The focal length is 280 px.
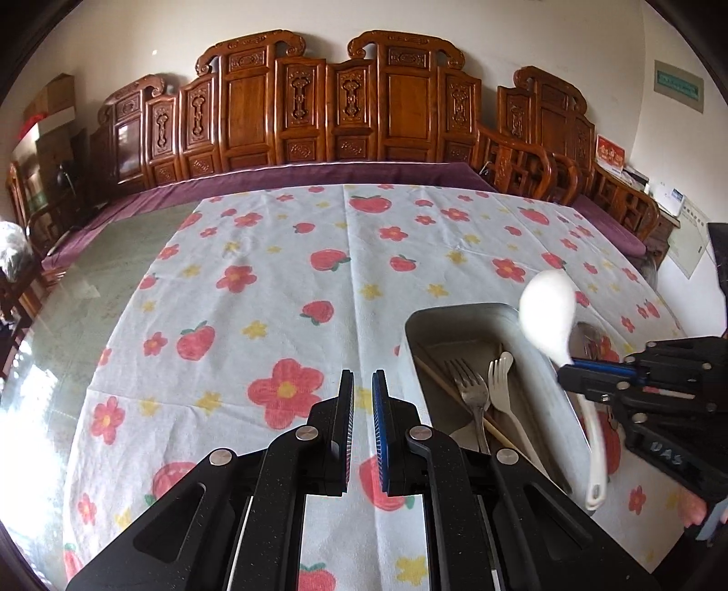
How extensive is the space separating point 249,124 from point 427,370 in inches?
48.97

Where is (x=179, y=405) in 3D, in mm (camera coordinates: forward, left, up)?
(212, 174, -91)

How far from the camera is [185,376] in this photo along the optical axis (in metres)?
0.23

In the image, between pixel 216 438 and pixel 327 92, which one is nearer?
pixel 216 438

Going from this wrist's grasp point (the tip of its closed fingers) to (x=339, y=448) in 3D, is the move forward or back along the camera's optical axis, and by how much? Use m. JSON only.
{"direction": "back", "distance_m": 0.055}

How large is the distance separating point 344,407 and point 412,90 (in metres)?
1.30

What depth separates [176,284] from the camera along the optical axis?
330 millimetres

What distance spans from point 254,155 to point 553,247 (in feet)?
3.85

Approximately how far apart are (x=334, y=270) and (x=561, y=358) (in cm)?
27.9

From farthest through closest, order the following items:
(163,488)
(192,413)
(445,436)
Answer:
(192,413)
(163,488)
(445,436)

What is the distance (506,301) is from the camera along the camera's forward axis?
325 mm

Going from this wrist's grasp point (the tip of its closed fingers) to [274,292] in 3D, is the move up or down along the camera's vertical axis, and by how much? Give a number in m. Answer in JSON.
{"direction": "up", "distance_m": 0.054}

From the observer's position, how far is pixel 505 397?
221 millimetres

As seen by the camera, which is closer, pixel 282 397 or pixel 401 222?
pixel 282 397

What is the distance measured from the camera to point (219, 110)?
35.00 inches

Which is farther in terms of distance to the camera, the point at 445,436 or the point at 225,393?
the point at 225,393

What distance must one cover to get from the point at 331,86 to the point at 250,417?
1.24m

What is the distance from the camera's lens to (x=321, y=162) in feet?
3.56

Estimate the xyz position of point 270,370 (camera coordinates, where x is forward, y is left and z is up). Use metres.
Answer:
(0.248, 0.088, -0.057)

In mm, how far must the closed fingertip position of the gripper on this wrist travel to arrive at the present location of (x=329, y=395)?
115

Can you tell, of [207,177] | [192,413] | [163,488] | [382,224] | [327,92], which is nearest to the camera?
[163,488]

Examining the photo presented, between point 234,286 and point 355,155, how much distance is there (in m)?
0.99

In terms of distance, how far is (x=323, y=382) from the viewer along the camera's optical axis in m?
0.24

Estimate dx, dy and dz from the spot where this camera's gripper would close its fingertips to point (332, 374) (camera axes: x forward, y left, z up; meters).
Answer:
(0.118, 0.028, -0.025)

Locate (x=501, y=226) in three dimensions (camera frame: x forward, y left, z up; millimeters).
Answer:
(471, -262, 158)

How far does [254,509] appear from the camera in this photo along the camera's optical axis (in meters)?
0.05

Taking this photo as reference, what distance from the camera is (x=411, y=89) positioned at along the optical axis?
922 millimetres
